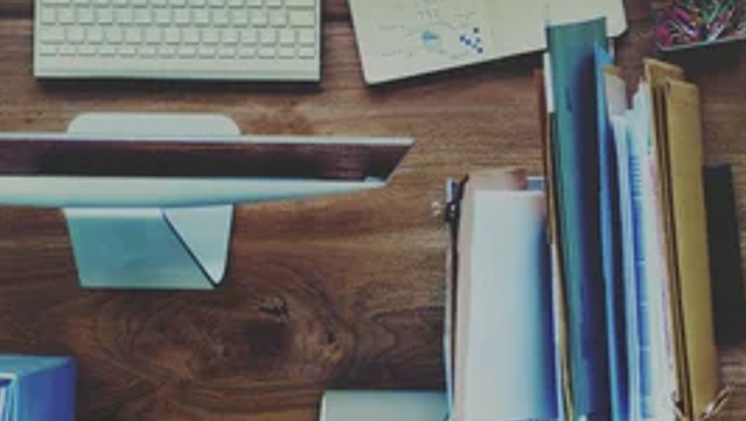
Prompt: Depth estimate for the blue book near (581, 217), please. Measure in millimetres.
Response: 1396 millimetres.

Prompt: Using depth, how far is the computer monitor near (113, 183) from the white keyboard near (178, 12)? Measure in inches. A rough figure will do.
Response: 13 inches.

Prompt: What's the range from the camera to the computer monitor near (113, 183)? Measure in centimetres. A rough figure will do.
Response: 143 centimetres.

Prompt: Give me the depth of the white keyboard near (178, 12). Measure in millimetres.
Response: 1687 millimetres.

